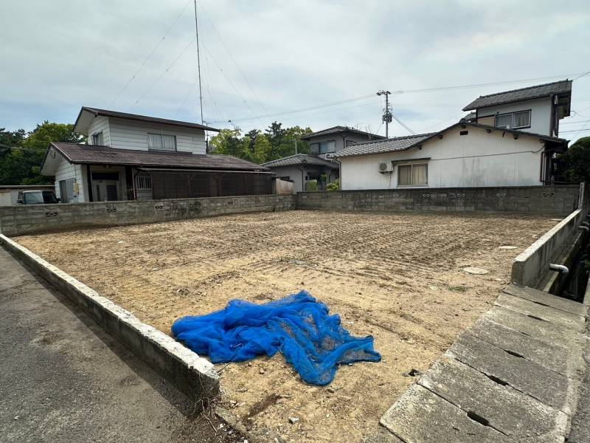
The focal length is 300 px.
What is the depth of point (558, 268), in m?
5.029
